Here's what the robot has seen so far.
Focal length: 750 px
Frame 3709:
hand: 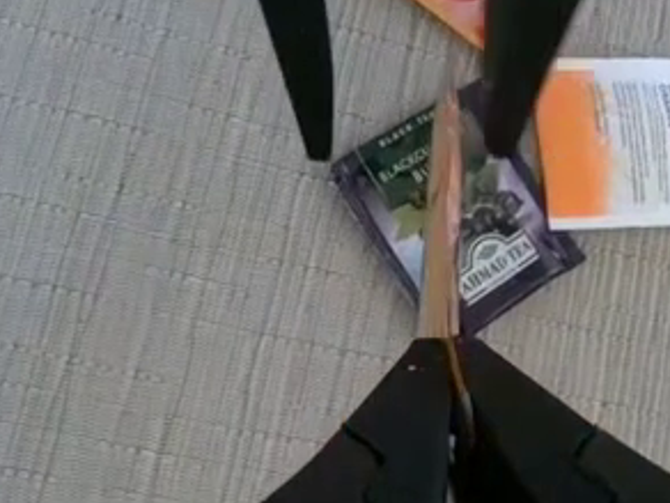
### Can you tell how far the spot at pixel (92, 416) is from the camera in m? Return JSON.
{"result_m": 0.230}

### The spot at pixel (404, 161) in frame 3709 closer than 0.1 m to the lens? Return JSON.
{"result": false}

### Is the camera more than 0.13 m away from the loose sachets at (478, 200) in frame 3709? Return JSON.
{"result": true}

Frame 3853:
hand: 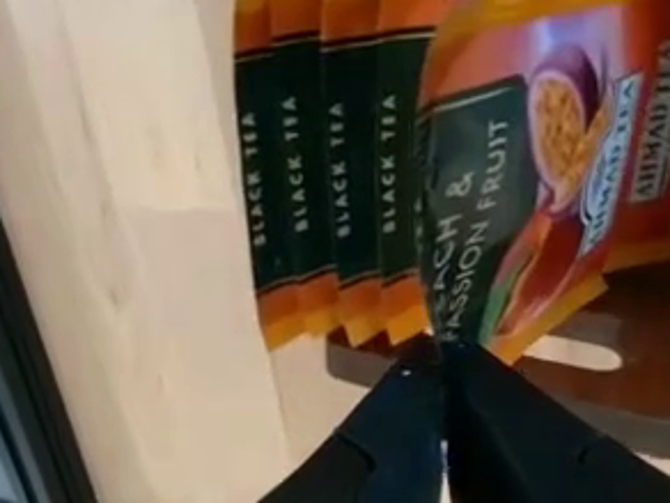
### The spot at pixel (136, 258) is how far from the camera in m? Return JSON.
{"result_m": 0.239}

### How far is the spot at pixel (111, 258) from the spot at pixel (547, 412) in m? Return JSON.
{"result_m": 0.191}

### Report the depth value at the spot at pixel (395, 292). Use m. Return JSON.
{"result_m": 0.124}

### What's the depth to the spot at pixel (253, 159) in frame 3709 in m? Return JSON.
{"result_m": 0.249}

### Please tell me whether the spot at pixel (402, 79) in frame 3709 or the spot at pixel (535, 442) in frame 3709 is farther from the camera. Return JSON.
{"result": "spot at pixel (402, 79) in frame 3709"}

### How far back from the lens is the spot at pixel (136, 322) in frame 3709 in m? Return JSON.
{"result_m": 0.236}

